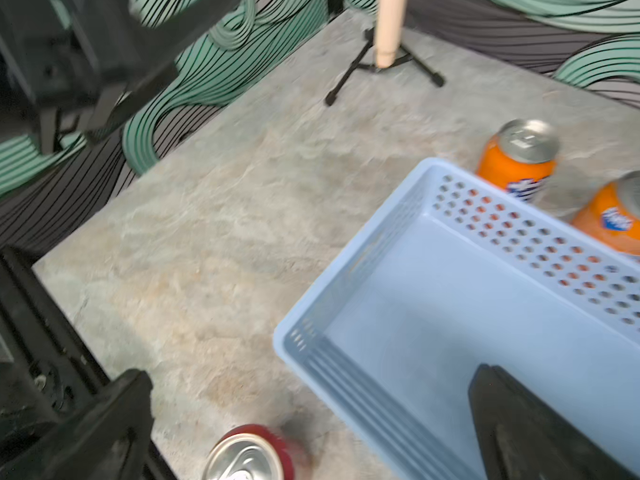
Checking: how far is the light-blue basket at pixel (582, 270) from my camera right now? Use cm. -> Roughly 31.4 centimetres from the viewpoint.
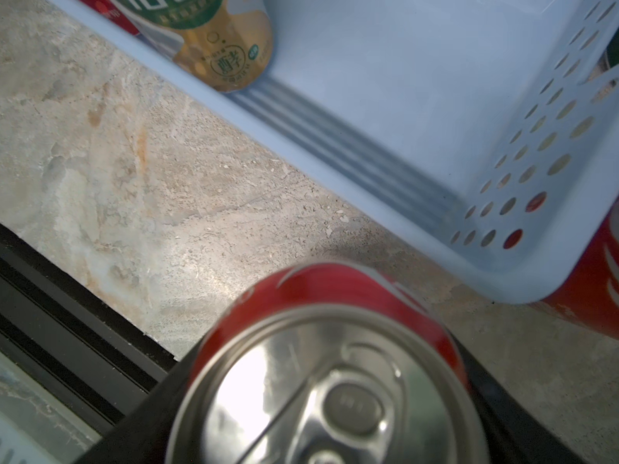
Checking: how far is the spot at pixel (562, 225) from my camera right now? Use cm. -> Roughly 7.6 centimetres from the viewpoint.
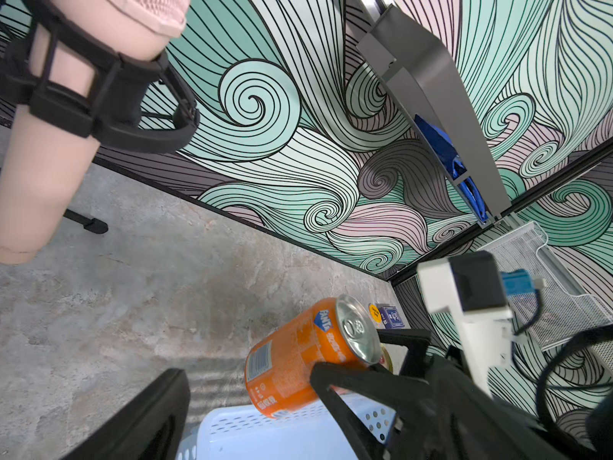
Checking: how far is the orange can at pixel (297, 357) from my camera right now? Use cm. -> Roughly 20.2 centimetres from the viewpoint.
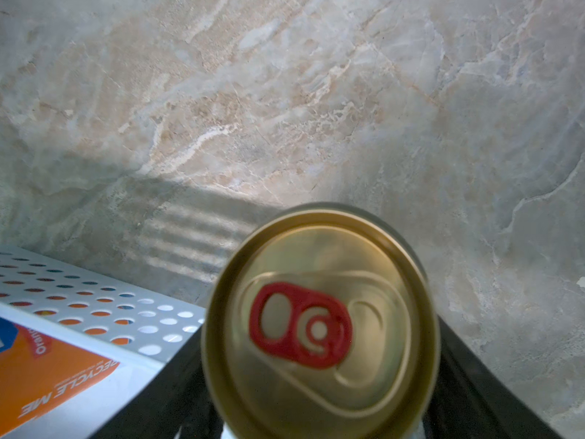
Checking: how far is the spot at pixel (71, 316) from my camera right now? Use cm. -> Roughly 15.0 centimetres from the viewpoint.
